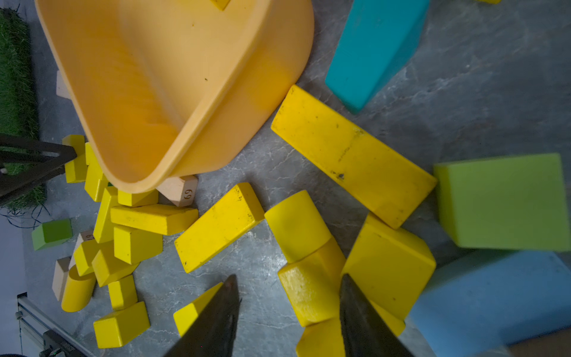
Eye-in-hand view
[request] open gripper how much for the yellow cylinder, in inches? No need to be exact.
[reply] It's about 1in across.
[request] What distance separates the yellow bar from the camera, in inches? No need to be exact.
[reply] It's roughly 4in from the lens.
